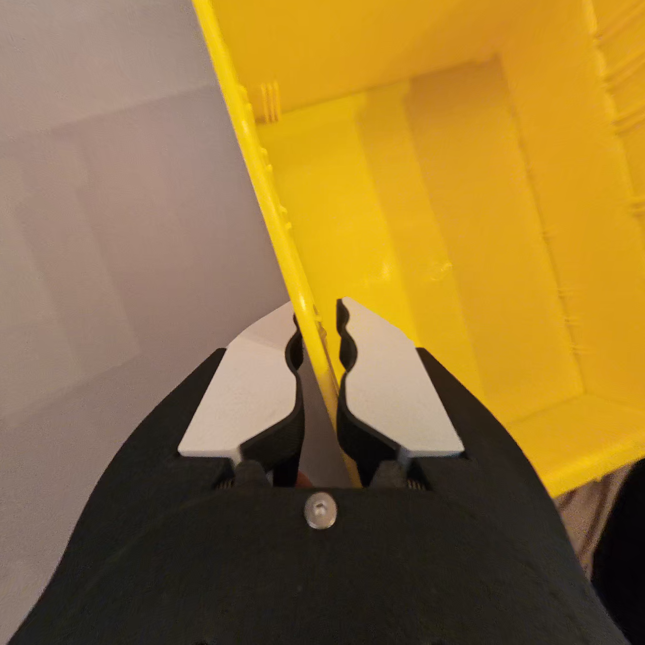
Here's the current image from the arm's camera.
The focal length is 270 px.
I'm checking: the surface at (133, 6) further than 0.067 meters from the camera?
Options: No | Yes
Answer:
Yes
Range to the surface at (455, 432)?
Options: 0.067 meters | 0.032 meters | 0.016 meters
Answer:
0.067 meters
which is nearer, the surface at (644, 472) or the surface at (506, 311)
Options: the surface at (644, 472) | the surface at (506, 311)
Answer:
the surface at (506, 311)
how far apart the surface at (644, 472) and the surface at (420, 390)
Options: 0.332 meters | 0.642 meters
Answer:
0.332 meters
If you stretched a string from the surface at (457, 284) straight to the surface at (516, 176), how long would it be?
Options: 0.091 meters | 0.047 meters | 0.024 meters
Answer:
0.091 meters
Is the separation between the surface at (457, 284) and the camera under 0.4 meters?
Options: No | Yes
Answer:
Yes
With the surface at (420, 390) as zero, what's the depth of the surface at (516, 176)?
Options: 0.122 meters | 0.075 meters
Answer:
0.122 meters
